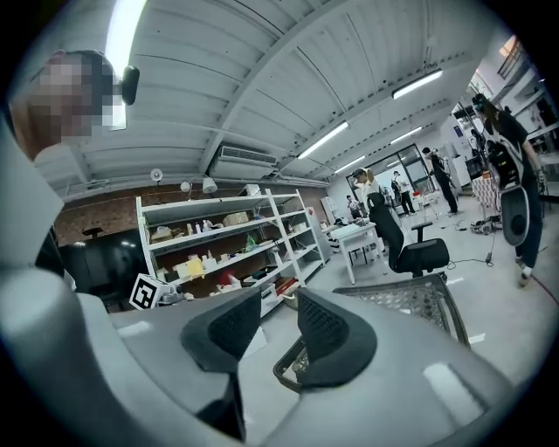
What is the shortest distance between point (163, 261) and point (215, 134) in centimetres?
190.4

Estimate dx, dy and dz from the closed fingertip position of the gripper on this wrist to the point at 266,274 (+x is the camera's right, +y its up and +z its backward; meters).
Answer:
(-0.179, -0.689, -1.701)

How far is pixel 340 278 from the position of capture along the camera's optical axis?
6.734 ft

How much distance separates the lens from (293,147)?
271.2cm

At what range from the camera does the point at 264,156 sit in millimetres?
2364

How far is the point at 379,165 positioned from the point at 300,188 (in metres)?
3.506

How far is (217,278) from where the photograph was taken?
1.845 m

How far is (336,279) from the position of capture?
2.046 meters

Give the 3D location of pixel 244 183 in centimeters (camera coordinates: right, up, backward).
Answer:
(-79.1, 87.7, -279.0)

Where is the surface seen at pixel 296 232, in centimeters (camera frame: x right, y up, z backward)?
(33.1, -18.8, -255.7)

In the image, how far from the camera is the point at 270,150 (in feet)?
8.427

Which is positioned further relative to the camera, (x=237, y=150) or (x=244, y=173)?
(x=244, y=173)

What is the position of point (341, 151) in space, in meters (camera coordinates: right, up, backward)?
(1.911, 2.238, -3.569)

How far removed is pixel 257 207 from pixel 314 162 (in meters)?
2.470

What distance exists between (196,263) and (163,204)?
0.729 meters

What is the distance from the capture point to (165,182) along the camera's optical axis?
165.2cm

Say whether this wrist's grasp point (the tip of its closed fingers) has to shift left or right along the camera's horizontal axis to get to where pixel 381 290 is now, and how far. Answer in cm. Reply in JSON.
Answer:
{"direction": "right", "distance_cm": 53.5}

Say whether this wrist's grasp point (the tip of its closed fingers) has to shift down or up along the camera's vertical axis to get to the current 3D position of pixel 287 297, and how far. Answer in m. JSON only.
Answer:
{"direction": "down", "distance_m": 0.994}

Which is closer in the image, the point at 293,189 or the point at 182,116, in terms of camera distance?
the point at 182,116

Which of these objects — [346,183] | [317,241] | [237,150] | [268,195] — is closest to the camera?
[237,150]

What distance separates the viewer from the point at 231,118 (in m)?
1.307

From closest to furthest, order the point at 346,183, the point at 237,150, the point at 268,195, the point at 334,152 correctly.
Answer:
the point at 237,150, the point at 268,195, the point at 334,152, the point at 346,183

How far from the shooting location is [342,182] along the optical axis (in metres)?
5.331

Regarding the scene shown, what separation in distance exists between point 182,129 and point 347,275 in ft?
10.979

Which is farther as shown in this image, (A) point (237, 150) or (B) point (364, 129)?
(B) point (364, 129)

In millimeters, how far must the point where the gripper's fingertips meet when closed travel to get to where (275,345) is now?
1614

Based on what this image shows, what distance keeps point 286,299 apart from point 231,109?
2599 millimetres
